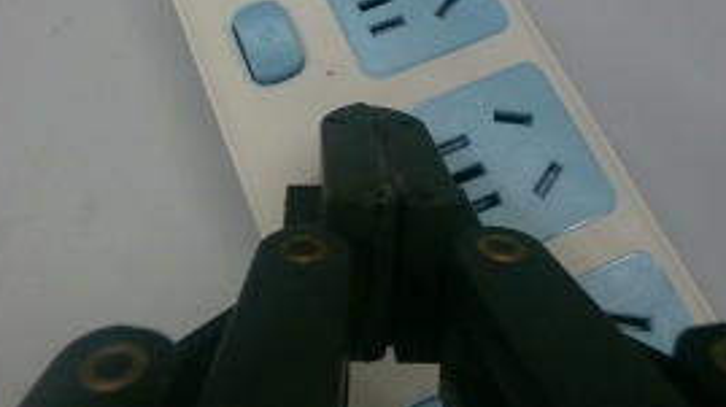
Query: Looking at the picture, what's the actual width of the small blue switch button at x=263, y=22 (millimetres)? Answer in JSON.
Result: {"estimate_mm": 11}
